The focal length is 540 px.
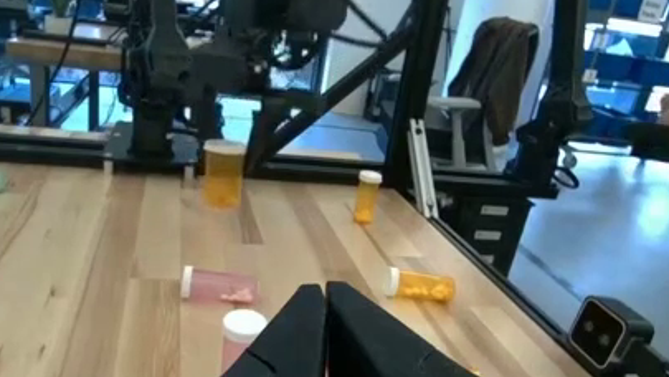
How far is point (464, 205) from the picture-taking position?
0.883 meters

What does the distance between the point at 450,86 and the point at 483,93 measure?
25.0 cm

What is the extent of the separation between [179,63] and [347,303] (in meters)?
0.622

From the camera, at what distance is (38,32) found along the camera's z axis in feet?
6.327

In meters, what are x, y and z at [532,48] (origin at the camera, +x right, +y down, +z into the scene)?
(0.889, -0.631, 2.576)

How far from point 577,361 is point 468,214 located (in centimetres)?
43.9

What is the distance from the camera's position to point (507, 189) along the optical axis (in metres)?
0.896

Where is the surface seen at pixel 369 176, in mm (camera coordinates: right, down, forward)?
(40, -15, 675)

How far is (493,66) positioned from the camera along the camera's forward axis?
8.437 ft

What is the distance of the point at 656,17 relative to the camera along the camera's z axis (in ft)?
15.924

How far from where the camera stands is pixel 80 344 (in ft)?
1.167

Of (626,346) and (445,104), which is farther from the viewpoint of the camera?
(445,104)

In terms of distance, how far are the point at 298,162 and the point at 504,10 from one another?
3.899m

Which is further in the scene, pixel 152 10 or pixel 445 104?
pixel 445 104

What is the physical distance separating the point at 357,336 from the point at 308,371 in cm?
1.4

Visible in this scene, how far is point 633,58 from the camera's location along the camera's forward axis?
16.321ft

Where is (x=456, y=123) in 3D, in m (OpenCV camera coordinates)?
(0.532, -0.286, 2.470)

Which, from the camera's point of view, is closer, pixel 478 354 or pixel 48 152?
pixel 478 354

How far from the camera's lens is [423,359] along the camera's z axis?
0.072 meters

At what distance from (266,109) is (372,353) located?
503mm

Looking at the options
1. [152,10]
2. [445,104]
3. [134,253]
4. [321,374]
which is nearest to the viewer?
[321,374]

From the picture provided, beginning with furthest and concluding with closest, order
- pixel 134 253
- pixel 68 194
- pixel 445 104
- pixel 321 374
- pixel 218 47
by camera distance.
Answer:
pixel 445 104, pixel 68 194, pixel 218 47, pixel 134 253, pixel 321 374

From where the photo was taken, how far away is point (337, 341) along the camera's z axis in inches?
3.37
